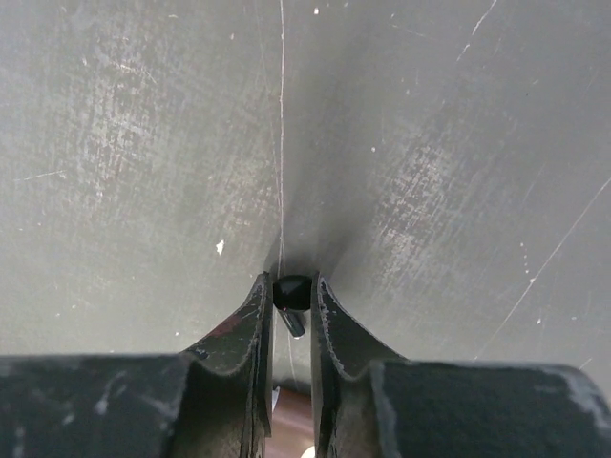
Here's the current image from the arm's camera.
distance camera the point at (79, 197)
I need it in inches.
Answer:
about 5.7 inches
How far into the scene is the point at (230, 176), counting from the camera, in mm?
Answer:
about 135 millimeters
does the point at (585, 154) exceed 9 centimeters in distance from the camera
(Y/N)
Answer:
Y
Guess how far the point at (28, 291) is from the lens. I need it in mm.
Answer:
about 166 millimeters
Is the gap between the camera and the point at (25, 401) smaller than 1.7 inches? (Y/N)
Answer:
Y
